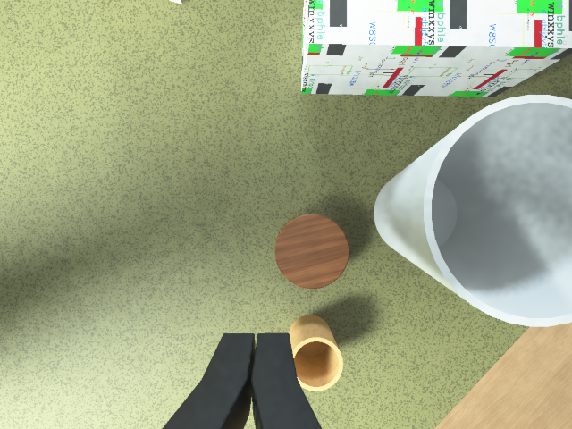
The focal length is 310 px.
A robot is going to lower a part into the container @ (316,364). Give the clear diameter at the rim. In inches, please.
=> 1.0
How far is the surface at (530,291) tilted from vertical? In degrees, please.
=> 7
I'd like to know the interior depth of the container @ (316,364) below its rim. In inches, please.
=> 1.5
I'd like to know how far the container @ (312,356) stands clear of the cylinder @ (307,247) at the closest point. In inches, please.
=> 1.0
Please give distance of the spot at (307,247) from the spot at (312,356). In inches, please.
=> 3.2
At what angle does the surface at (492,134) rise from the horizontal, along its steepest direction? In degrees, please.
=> 83
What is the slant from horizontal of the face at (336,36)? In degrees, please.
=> 0
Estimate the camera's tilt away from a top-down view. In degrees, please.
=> 1
